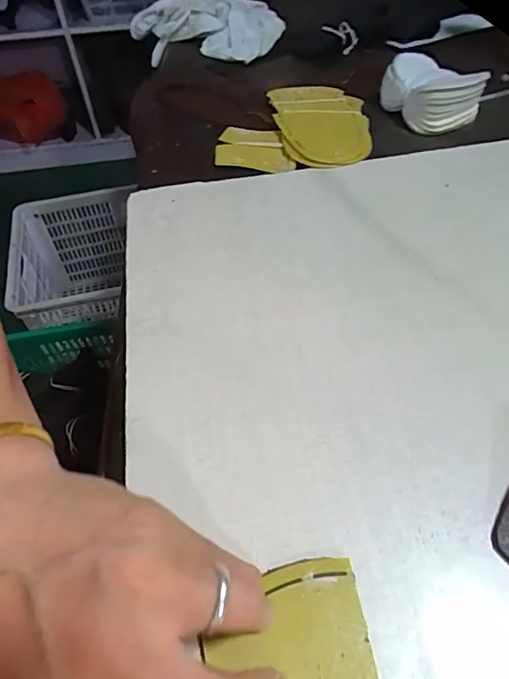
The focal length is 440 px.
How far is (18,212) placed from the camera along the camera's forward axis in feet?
4.137

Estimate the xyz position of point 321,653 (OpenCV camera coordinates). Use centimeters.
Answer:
(2.9, 13.5, 19.1)

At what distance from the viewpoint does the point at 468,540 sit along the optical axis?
224mm

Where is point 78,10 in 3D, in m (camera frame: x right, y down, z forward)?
(-0.664, -1.241, 1.675)

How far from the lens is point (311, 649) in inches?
7.54

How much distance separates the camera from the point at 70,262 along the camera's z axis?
1.401m

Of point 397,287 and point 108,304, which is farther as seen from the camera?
point 108,304

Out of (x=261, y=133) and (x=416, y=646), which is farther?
(x=261, y=133)

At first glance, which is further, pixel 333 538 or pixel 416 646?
pixel 333 538

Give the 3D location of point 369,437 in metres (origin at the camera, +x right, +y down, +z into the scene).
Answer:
(0.067, 0.057, 0.258)

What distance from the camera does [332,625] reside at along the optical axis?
7.77 inches

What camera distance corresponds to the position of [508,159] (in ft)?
1.486

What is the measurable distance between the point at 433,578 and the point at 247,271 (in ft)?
0.811

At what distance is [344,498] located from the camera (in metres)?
0.237

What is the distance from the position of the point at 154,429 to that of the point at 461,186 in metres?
0.365

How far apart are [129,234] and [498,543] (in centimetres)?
34.4

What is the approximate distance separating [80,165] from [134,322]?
77.29 inches

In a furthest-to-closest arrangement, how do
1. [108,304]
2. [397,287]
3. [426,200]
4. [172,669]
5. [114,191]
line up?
[114,191] > [108,304] > [426,200] > [397,287] > [172,669]

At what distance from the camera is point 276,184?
1.451 feet

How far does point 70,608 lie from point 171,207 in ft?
1.128

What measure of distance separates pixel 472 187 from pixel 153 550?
0.423 meters

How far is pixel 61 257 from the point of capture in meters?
1.380

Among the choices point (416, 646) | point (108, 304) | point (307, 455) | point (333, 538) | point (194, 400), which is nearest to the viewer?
point (416, 646)
